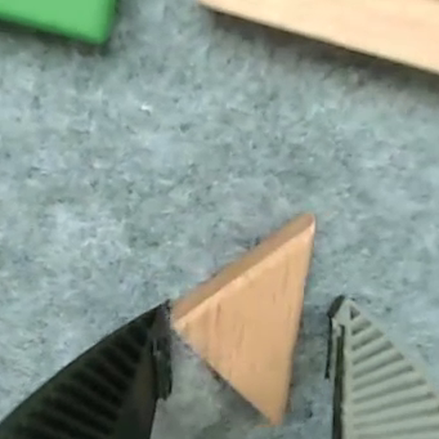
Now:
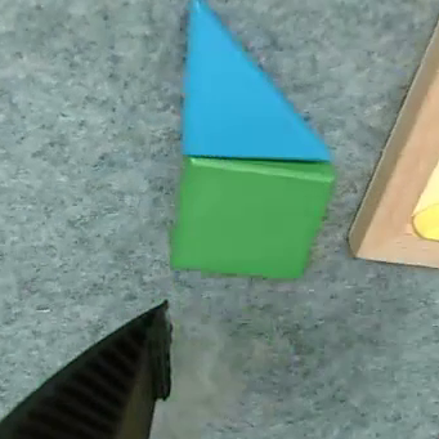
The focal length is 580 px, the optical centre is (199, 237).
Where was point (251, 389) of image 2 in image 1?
[63, 321]
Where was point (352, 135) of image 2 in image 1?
out of view
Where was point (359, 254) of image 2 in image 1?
out of view
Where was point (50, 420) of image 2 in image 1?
on the gripper
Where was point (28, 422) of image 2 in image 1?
on the gripper
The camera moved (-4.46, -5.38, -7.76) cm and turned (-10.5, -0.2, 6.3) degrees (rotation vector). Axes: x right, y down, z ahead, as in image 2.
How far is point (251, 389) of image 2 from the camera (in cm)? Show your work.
Same point in image 1: (63, 321)
Lens distortion: small
Corrected for the turn = (63, 321) rotated by (10.5, 0.2, -6.3) degrees = (71, 228)
Disparity in x = 71 - 251 = -180 px
Pixels from centre = 71 - 199 = -128 px
Depth = (focal length * move right - pixels from centre * move ahead) / disparity = (580 * (-4.46) - (-128) * (-7.76)) / (-180) = (-2586.8 - 993.28) / (-180) = -3580.08 / (-180) = 19.9 cm
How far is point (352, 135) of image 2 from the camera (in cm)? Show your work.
Same point in image 1: out of view, so can't triangulate
Depth ~ 13.9 cm
